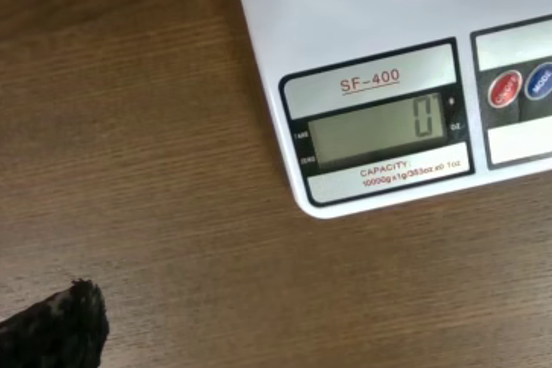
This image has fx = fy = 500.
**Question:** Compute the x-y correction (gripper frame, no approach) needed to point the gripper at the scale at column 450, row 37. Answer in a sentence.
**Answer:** The offset is 3.9 centimeters right and 2.7 centimeters up.

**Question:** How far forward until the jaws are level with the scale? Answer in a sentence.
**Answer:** I'd say 11.1 centimeters.

